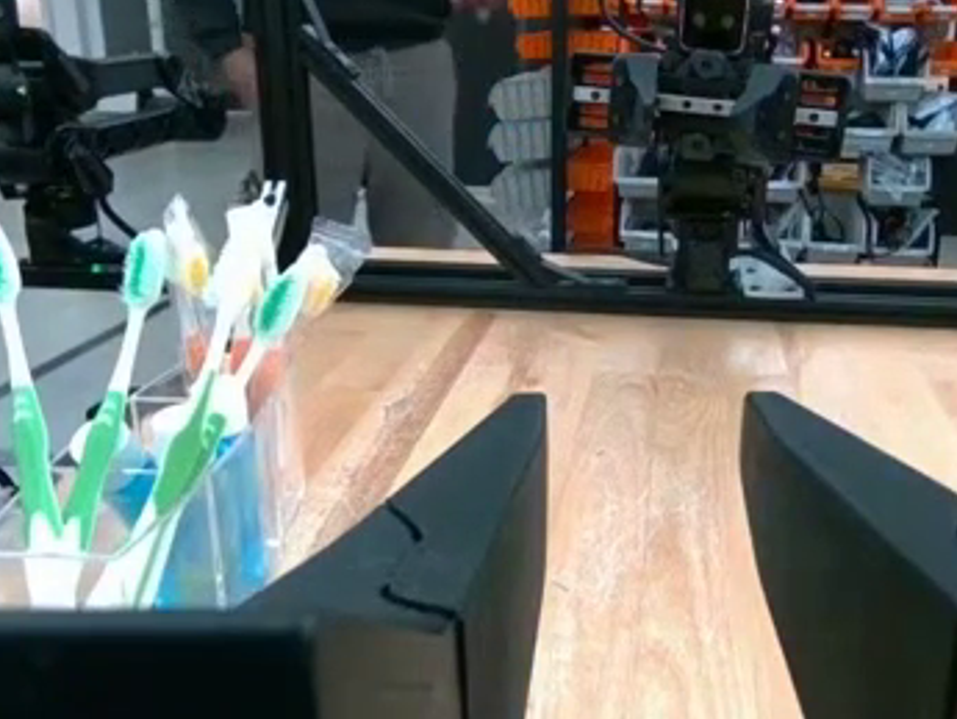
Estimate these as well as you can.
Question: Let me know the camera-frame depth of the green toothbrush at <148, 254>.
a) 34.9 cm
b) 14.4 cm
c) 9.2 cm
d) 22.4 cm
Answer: a)

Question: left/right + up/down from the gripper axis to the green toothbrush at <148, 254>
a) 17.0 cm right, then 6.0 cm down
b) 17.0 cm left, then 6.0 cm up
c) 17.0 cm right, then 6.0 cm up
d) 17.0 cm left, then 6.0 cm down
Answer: d)

